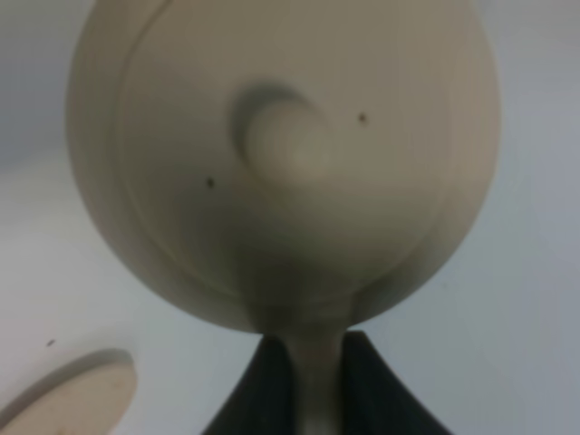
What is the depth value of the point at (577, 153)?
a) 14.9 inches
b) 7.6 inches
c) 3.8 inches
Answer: a
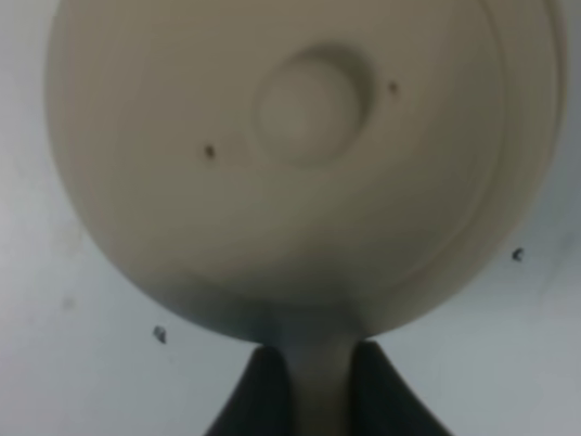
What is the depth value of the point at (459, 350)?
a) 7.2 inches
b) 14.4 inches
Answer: a
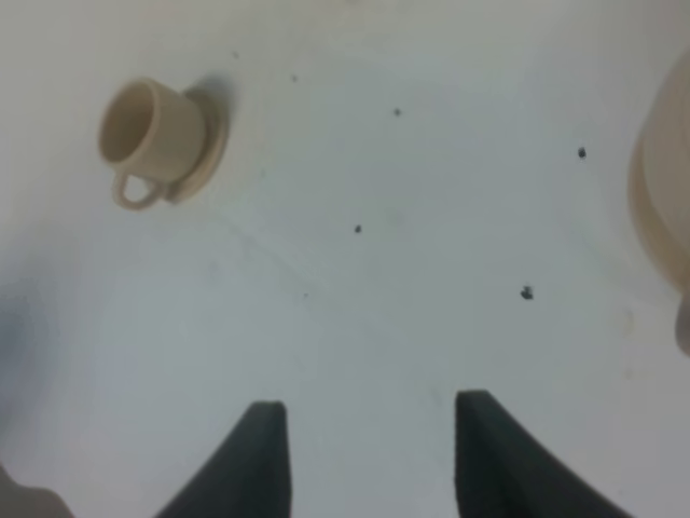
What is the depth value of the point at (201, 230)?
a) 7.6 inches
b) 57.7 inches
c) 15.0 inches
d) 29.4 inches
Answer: c
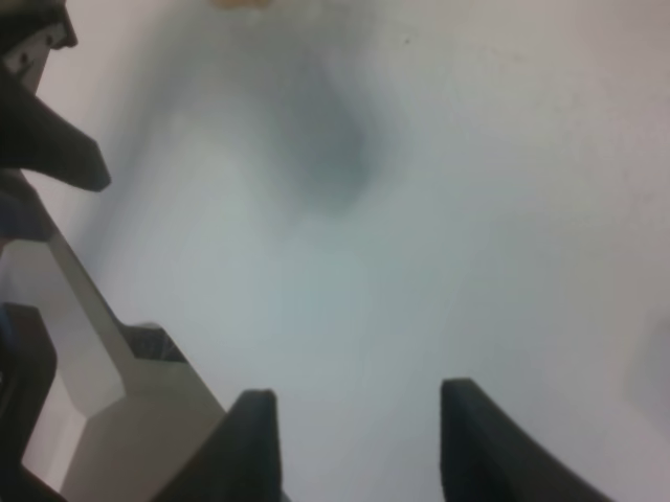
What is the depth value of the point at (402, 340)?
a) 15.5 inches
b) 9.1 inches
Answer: b
